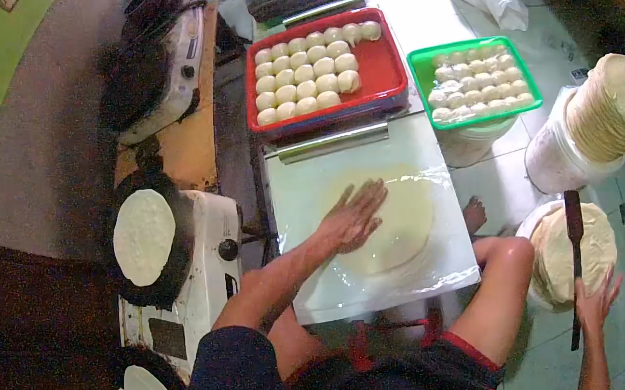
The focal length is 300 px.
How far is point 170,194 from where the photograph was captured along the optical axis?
67.4 centimetres

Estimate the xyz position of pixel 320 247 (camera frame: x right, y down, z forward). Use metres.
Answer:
(0.013, 0.094, 0.527)

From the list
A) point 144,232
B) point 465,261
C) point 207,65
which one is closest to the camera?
point 465,261

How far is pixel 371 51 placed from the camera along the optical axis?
628 mm

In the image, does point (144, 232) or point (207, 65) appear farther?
point (207, 65)

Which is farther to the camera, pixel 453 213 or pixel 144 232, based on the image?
pixel 144 232

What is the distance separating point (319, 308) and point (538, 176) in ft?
2.998

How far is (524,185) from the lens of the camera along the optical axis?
0.930 meters

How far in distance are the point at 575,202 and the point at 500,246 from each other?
8.99 inches

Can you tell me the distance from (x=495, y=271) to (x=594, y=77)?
0.550 meters

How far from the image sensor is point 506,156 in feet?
3.202

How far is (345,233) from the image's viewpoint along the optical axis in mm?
580

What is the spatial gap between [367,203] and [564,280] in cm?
49.4

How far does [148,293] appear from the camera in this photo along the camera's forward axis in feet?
2.029

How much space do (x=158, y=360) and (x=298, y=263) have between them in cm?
50.3

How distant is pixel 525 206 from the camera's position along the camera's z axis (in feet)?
3.014

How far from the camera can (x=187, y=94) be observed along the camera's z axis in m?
0.832

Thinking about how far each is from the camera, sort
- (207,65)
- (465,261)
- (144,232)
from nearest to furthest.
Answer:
(465,261)
(144,232)
(207,65)

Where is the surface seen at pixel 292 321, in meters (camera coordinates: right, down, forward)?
(-0.048, 0.267, 0.588)

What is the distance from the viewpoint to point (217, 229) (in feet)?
2.106

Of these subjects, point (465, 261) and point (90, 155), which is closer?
point (465, 261)

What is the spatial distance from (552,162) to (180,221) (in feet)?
3.582

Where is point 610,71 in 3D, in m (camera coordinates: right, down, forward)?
(0.698, -0.285, 0.382)
